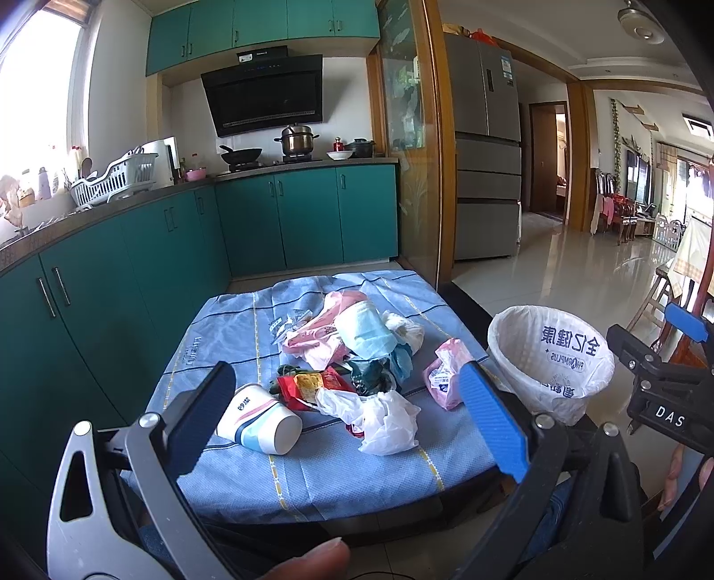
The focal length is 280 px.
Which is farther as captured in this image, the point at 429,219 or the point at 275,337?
the point at 429,219

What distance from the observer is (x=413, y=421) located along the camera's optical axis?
0.838 feet

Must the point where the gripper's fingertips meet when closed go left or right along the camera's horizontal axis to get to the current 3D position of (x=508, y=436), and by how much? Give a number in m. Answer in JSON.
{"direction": "right", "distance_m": 0.052}

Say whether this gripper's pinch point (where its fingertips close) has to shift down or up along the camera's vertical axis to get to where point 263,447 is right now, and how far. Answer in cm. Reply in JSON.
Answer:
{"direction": "down", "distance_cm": 13.4}

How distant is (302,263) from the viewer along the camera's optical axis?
198.6 cm

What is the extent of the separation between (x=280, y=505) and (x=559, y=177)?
5939 millimetres

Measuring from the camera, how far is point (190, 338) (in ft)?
1.57

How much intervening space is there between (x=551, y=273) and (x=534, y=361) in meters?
1.76

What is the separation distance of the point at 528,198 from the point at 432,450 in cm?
522.3

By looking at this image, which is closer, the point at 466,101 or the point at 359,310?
the point at 359,310

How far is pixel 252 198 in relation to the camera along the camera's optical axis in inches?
67.87

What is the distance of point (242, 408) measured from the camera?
279mm

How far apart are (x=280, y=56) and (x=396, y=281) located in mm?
2022

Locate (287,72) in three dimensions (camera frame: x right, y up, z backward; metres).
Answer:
(-0.437, 1.572, -1.526)

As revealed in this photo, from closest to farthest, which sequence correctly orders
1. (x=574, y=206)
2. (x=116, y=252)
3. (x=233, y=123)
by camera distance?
(x=116, y=252) → (x=233, y=123) → (x=574, y=206)

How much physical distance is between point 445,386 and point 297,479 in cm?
20.0

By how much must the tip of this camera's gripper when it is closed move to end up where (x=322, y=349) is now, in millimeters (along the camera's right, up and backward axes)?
(-34, -53, -251)

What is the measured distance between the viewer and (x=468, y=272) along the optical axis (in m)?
1.87

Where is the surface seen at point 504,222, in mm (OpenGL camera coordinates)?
(1287, 524, -1928)

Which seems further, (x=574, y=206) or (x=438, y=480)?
(x=574, y=206)

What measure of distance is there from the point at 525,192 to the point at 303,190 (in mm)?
4321

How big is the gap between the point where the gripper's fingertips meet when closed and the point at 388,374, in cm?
19.7

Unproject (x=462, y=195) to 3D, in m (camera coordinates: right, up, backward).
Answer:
(0.832, 0.665, -1.783)

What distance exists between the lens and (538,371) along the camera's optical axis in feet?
1.70

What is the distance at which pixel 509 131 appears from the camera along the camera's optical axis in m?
1.60

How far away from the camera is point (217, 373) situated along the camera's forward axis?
0.09m

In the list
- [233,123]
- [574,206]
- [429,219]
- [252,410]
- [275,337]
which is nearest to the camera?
[252,410]
